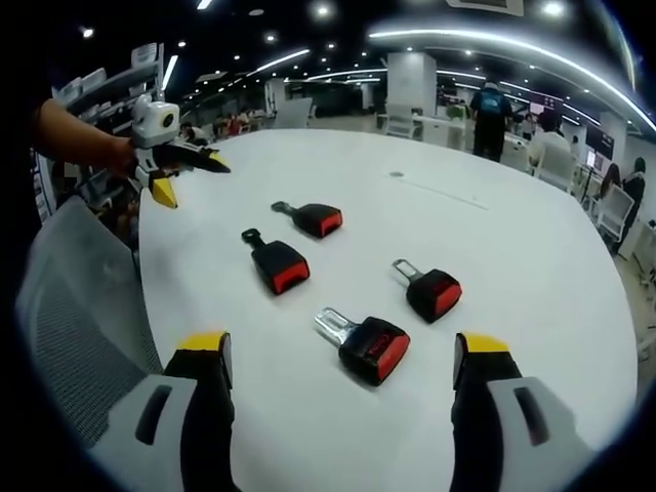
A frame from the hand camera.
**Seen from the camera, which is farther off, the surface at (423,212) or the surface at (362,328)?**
The surface at (423,212)

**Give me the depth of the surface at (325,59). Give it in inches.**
179.3in

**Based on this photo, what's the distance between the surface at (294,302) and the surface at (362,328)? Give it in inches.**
3.5in

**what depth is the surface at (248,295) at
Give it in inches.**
9.5in

